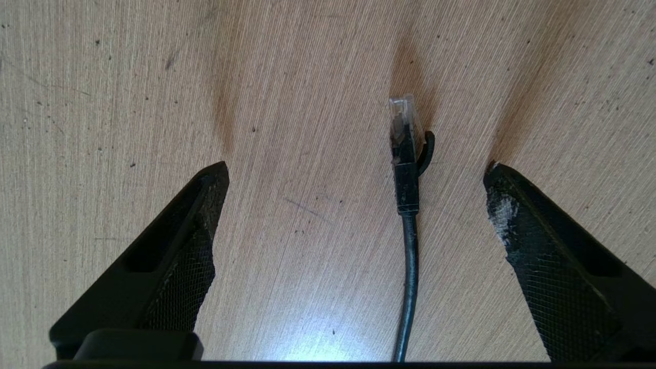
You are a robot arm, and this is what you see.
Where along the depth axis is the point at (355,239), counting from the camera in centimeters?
Approximately 13.8 cm.
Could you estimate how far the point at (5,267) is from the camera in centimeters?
Approximately 15.8 cm.
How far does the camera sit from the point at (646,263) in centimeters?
Approximately 13.6 cm.
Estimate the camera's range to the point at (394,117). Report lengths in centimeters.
Approximately 11.4 cm.
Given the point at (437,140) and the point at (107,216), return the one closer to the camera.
The point at (437,140).
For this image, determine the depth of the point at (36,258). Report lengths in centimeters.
Approximately 15.5 cm.
